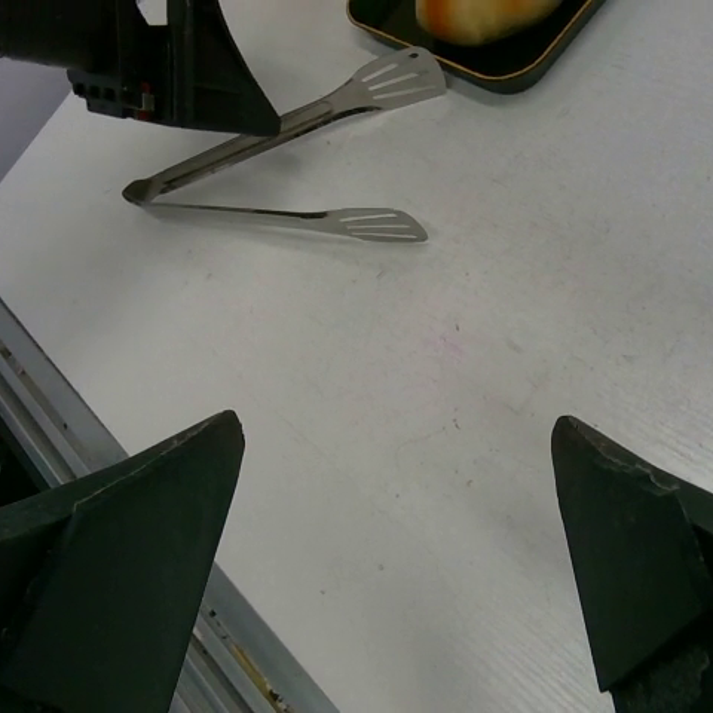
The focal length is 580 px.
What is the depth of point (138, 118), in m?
0.33
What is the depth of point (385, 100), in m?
0.42
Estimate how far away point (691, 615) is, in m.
0.08
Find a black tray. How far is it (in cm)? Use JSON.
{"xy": [510, 66], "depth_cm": 37.8}
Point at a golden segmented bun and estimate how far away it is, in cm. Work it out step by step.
Position in the image: (459, 28)
Opposite edges: (419, 23), (535, 23)
Apparent span = 535 − 419 = 116 px
Actual span ≈ 7.6 cm
Depth = focal length × actual span / apparent span = 580 × 7.6 / 116 = 38.0 cm
